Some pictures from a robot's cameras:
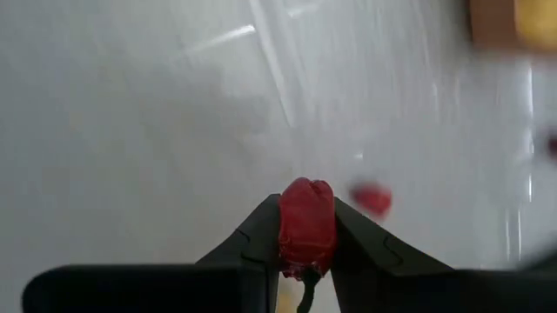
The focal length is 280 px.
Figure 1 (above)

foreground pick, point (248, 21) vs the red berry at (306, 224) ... The red berry at (306, 224)
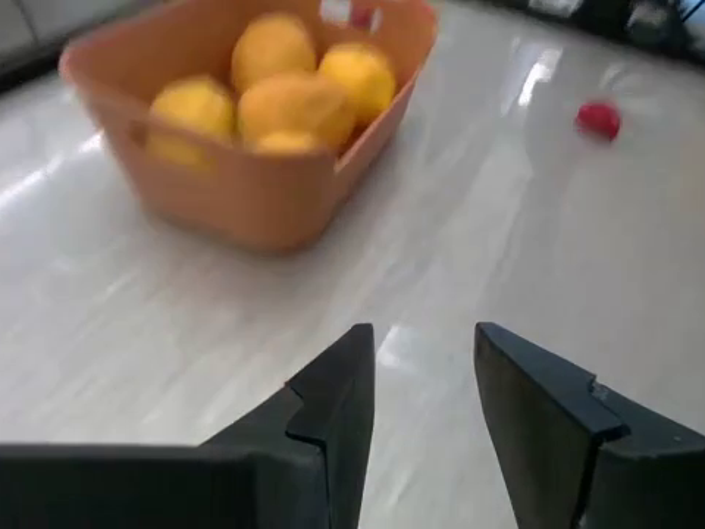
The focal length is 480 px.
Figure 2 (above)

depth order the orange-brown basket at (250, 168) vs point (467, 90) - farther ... Point (467, 90)
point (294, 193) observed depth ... 9 inches
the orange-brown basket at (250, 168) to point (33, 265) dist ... 5 inches
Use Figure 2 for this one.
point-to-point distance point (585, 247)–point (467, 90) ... 8 inches
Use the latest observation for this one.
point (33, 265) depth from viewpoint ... 10 inches
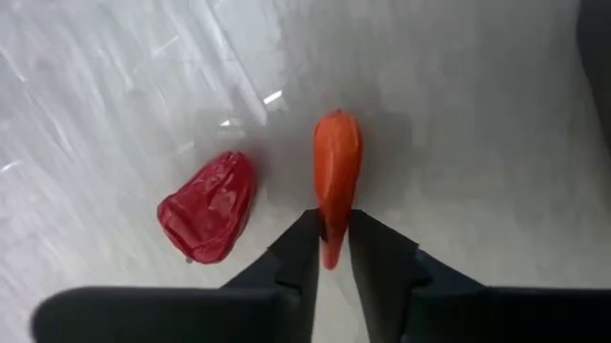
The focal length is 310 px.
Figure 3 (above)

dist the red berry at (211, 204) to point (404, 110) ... 3 inches
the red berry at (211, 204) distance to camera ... 4 inches
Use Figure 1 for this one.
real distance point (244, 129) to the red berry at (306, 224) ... 7 inches
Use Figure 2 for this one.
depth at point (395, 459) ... 8 inches
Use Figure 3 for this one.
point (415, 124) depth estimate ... 4 inches
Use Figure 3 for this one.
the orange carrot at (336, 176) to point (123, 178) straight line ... 3 inches
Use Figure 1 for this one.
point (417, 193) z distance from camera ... 12 inches
